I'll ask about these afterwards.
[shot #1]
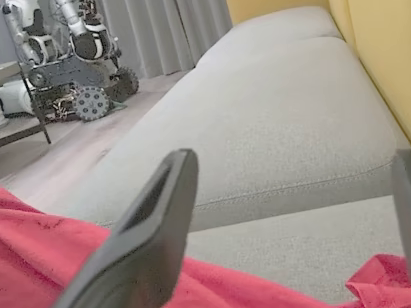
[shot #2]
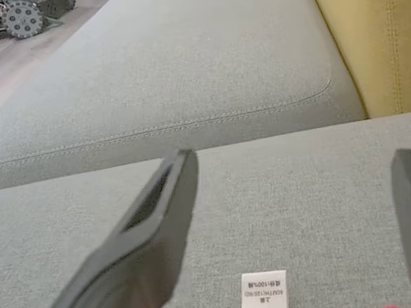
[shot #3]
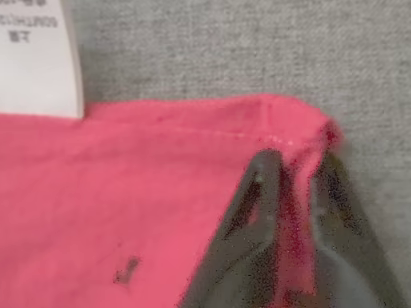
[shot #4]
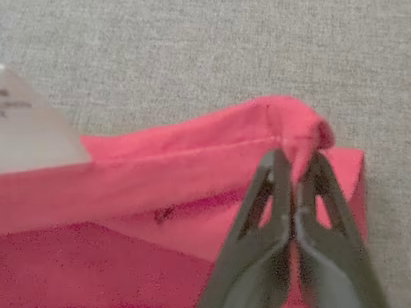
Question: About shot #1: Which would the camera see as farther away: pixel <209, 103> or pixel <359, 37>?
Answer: pixel <359, 37>

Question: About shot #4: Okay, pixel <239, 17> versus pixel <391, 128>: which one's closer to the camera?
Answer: pixel <391, 128>

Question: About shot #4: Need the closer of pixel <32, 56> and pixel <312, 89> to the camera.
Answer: pixel <312, 89>

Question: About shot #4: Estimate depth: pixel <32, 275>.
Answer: 18.5cm

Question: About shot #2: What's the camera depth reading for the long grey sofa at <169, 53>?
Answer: 77.8cm

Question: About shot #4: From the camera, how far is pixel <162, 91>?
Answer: 21.5cm

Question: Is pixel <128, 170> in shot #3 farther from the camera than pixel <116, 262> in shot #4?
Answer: no

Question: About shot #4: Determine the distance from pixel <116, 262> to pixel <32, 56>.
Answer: 11.4cm

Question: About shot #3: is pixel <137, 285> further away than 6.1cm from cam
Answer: yes

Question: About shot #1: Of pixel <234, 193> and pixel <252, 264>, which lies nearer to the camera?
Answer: pixel <252, 264>

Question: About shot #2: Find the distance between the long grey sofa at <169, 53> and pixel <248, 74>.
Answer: 16.3cm

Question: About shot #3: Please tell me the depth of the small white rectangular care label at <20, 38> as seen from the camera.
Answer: 11.1cm

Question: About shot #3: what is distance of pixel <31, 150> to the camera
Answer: 11.8cm

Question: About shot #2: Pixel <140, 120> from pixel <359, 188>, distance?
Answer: 37.0cm

